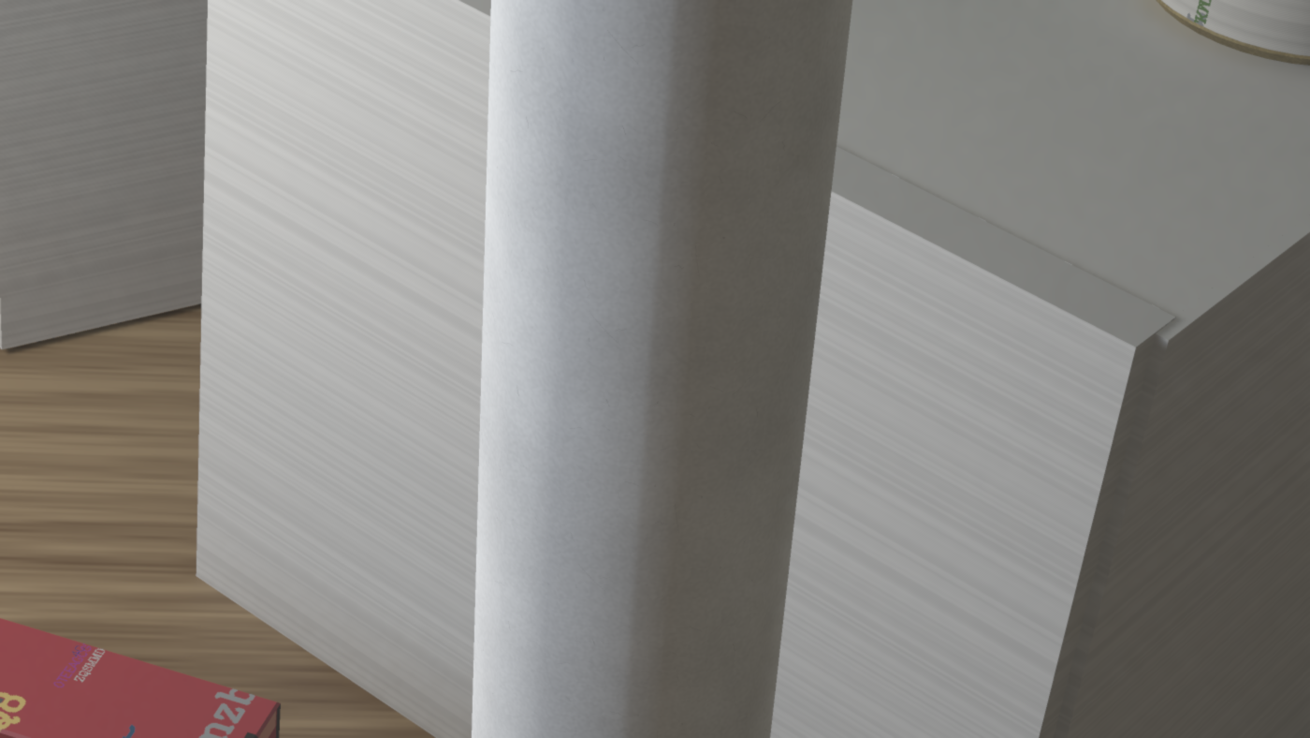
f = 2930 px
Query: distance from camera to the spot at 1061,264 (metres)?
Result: 0.692
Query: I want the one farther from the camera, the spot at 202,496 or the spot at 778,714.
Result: spot at 202,496
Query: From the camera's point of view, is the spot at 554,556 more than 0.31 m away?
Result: yes
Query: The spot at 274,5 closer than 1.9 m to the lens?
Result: yes
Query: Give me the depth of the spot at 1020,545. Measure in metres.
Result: 0.715
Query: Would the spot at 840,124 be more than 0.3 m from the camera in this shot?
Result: yes
